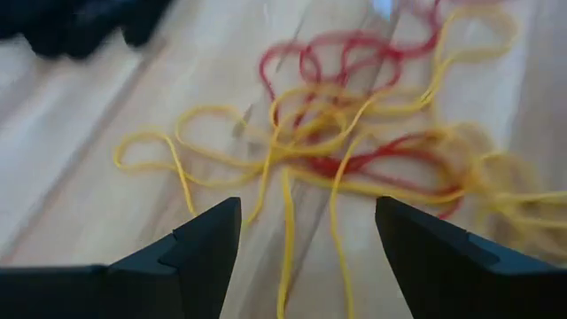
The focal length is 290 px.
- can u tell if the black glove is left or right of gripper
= left
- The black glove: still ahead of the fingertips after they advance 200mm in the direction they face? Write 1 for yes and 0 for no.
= 0
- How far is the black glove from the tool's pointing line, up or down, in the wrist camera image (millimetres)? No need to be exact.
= up by 75
